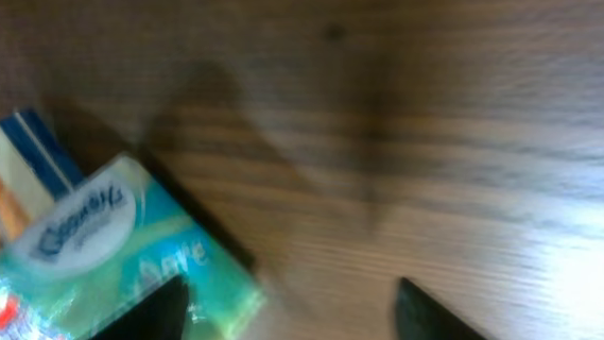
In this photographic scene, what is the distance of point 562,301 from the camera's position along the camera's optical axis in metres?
0.10

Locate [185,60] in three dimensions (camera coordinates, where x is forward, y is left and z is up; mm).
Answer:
(103, 36, 33)

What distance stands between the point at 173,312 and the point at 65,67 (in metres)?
0.10

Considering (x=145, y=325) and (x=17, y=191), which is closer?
(x=145, y=325)

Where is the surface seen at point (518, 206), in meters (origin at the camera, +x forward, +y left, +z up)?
(0.090, -0.055, -0.009)

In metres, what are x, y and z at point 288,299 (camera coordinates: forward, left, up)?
(0.139, 0.006, -0.052)

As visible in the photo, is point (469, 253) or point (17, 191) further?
point (17, 191)

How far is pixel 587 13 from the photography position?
0.07 metres

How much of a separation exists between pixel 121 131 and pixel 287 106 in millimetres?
70

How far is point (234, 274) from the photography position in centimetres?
12.4

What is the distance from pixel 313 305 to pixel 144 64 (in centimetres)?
10.6

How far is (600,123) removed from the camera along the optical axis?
7.5 centimetres

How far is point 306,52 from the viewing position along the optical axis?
0.293 feet

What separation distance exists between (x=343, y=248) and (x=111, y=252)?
0.07m

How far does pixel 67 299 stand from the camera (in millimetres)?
99

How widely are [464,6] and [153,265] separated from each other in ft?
0.36

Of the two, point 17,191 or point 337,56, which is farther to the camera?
point 17,191

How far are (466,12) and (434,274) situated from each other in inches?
2.95

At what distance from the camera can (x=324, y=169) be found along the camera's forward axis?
104 millimetres

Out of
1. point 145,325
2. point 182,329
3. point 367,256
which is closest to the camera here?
point 145,325

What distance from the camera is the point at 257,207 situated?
0.398ft

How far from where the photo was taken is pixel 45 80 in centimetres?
12.8

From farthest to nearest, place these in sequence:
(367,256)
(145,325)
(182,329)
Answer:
(367,256) → (182,329) → (145,325)
